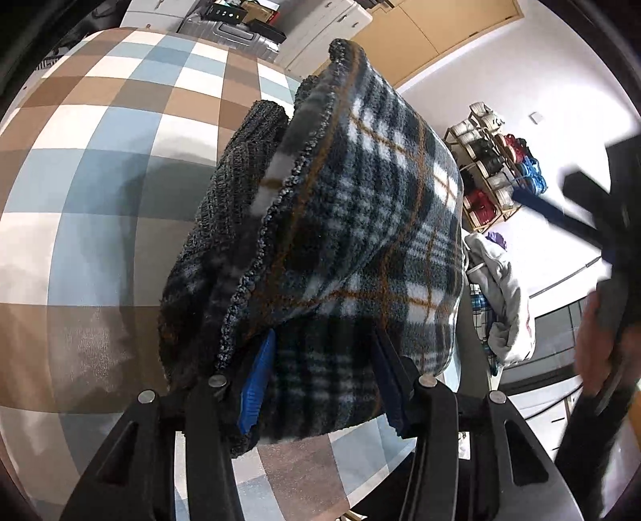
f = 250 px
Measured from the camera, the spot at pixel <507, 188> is 1.02 meters away.
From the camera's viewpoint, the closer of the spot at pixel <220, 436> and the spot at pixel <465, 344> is the spot at pixel <220, 436>.
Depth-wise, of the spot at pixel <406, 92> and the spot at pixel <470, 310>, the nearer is the spot at pixel <470, 310>.
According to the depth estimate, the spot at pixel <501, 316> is 0.37 meters from the camera.
